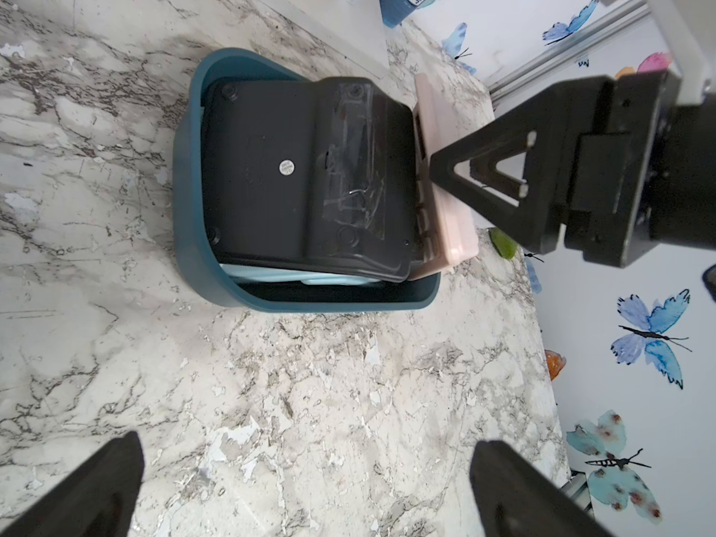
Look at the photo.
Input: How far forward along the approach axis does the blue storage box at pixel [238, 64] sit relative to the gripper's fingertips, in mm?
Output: 201 millimetres
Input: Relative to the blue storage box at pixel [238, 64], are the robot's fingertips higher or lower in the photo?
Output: lower
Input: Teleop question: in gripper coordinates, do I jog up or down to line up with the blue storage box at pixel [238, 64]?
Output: up
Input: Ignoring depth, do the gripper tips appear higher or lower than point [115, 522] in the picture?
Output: higher
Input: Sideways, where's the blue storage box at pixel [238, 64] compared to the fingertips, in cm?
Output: left: 4.4 centimetres
